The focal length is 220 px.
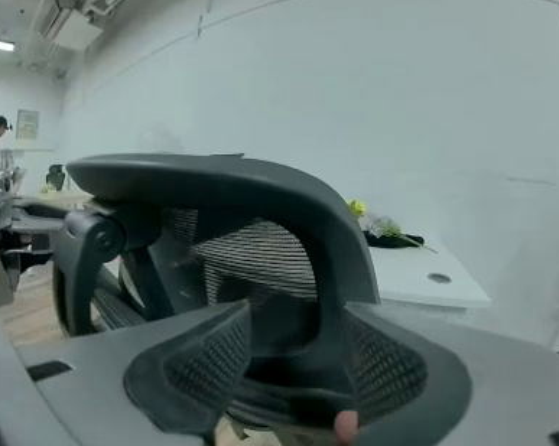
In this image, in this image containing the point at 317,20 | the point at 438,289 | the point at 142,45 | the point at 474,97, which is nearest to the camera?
the point at 438,289

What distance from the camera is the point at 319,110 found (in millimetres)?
1100

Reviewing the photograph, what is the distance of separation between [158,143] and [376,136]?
150.8 cm

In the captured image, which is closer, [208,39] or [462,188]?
[462,188]

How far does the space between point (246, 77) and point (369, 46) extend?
0.81 metres

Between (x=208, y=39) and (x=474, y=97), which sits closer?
(x=474, y=97)

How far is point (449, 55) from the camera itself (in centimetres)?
74.8

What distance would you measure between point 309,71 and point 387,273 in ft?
3.76

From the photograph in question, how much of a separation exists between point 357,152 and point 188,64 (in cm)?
157.2

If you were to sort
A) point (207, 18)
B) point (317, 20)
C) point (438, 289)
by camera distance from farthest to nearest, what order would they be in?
point (207, 18), point (317, 20), point (438, 289)

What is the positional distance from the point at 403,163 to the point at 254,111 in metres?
0.94

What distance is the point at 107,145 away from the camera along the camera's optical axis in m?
2.19

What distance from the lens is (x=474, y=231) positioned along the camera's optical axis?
87.6 centimetres

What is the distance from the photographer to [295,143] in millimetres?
1195

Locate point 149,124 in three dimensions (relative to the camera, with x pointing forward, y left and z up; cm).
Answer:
(176.6, 123.9, 88.7)

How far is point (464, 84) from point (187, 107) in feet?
6.16

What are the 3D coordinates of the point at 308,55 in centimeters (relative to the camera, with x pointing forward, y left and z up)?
(106.7, -16.6, 99.2)

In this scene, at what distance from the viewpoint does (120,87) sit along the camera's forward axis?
6.501ft

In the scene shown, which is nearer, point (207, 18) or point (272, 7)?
point (272, 7)

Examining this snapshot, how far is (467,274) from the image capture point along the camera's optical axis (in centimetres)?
58.1

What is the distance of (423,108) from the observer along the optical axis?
0.87m

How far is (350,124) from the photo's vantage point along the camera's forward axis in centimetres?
104.6

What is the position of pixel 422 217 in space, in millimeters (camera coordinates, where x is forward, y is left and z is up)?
(977, -714, 12)
